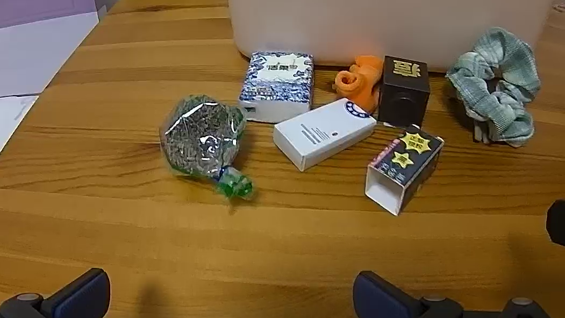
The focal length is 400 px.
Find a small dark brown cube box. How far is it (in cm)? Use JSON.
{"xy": [403, 90], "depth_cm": 24.2}
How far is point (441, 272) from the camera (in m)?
0.18
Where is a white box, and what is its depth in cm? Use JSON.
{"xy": [323, 132], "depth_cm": 24.0}
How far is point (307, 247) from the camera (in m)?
0.20
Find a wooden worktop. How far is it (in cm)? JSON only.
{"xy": [178, 246], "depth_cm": 21.0}
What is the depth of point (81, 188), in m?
0.24
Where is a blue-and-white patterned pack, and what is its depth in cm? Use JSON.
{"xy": [278, 85], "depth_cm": 26.3}
